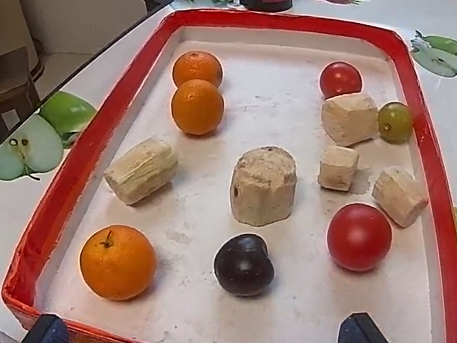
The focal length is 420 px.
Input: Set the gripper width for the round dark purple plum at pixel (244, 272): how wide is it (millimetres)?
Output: 25 mm
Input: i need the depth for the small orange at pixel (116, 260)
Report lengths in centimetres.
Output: 17.8 cm
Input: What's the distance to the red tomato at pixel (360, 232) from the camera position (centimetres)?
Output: 18.0 cm
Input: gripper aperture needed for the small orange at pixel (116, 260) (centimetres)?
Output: 3.4 cm
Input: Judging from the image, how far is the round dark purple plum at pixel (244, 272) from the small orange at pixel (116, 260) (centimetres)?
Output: 5.6 cm
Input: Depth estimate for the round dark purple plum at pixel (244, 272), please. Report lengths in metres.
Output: 0.179 m
